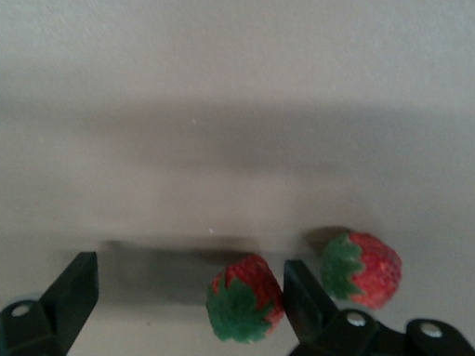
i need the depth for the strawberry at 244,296 0.140 metres.
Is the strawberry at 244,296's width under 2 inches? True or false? True.
